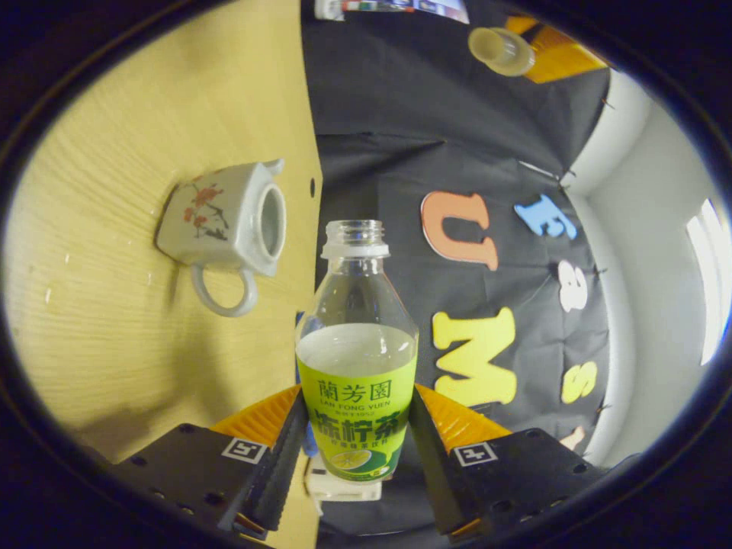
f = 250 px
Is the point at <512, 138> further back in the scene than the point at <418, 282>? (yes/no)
Yes

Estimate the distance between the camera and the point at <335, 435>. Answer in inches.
Approximately 4.1 inches

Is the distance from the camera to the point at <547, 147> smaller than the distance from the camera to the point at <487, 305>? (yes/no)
No

